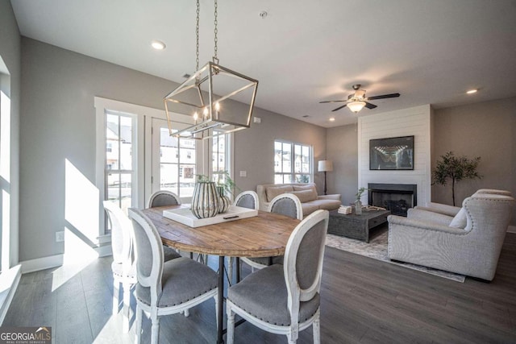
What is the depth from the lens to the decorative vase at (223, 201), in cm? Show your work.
Edges: (221, 185), (224, 213)
Physical size parallel to the image plane ≈ 24.9 cm
Apparent size = √((224 − 221)² + (213 − 185)²) = 28 px
Focal length ≈ 220 px
Depth = focal length × physical size / apparent size = 220 × 24.9 / 28 = 195.6 cm
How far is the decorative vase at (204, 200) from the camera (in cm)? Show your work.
Edges: (204, 181), (204, 218)
Physical size parallel to the image plane ≈ 30.1 cm
Apparent size = 218 − 181 = 37 px
Depth = focal length × physical size / apparent size = 220 × 30.1 / 37 = 179.0 cm
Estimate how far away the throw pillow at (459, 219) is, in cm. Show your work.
Edges: (464, 208), (450, 226)
Physical size parallel to the image plane ≈ 26.6 cm
Apparent size = √((464 − 450)² + (226 − 208)²) = 23 px
Depth = focal length × physical size / apparent size = 220 × 26.6 / 23 = 254.4 cm
